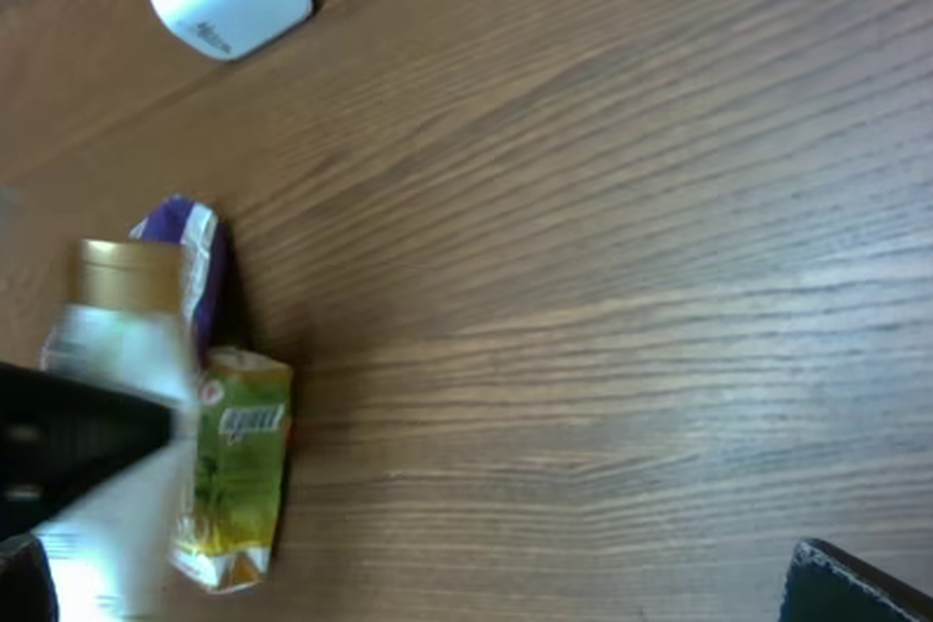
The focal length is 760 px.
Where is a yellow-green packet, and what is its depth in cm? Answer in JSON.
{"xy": [230, 511], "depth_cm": 42.6}
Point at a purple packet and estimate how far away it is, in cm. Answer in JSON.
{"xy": [179, 223], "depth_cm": 46.6}
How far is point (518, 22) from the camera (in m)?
0.395
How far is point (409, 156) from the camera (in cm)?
42.6
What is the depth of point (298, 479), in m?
0.449
